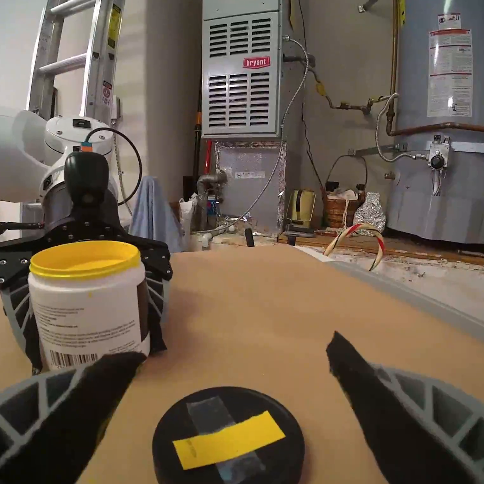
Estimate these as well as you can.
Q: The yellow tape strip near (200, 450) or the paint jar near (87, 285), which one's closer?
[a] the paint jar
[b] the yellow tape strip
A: b
